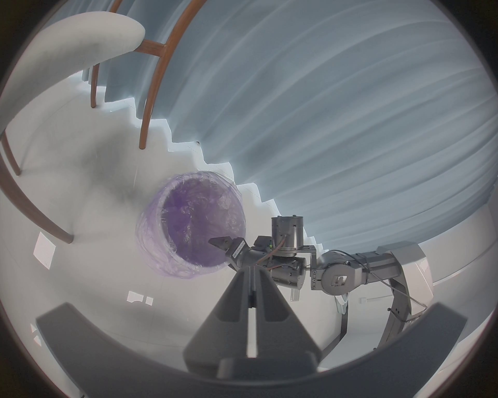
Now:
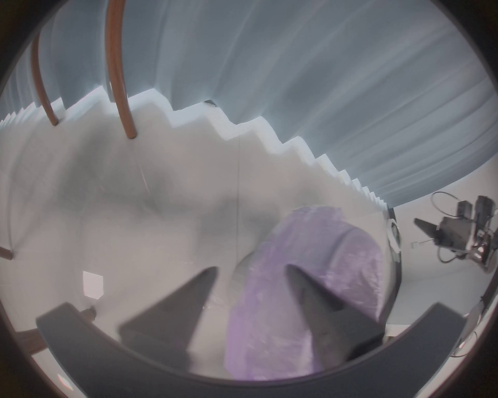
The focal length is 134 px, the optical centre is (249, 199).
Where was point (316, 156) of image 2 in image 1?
[263, 200]
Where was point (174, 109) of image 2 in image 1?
[172, 141]
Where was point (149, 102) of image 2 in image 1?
[160, 127]
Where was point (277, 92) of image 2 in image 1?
[241, 150]
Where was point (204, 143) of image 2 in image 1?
[183, 169]
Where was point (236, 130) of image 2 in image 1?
[207, 167]
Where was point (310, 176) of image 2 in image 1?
[253, 213]
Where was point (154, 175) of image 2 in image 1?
[146, 177]
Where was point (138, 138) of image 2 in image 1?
[144, 150]
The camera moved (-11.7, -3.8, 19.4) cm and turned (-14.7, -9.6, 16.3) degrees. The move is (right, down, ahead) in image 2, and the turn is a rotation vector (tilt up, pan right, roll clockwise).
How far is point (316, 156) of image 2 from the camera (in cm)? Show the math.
In image 1: (263, 200)
Lens distortion: too large to triangulate
Depth ≈ 55.7 cm
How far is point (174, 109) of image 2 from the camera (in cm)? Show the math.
In image 1: (172, 141)
Lens distortion: too large to triangulate
Depth ≈ 30.0 cm
